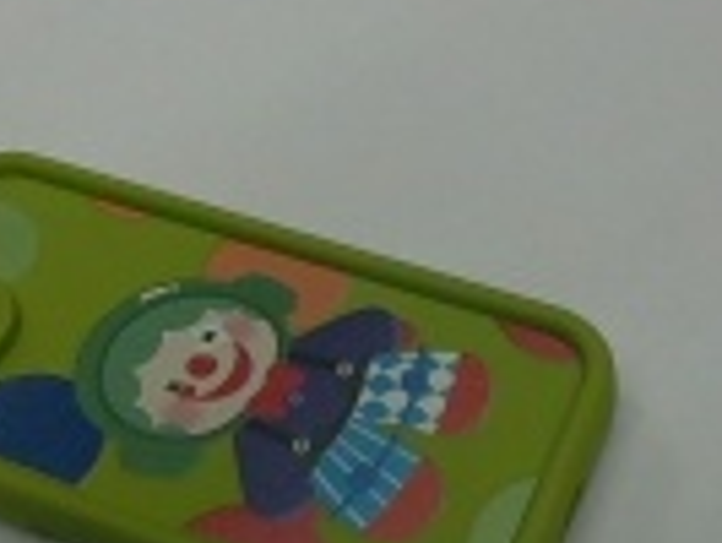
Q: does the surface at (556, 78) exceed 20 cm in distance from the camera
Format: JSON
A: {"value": true}
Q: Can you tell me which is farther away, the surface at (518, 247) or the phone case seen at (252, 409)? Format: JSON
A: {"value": "surface at (518, 247)"}
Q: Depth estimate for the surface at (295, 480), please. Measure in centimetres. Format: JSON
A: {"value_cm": 20.8}
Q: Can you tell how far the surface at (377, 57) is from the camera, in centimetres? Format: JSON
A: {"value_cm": 30.0}
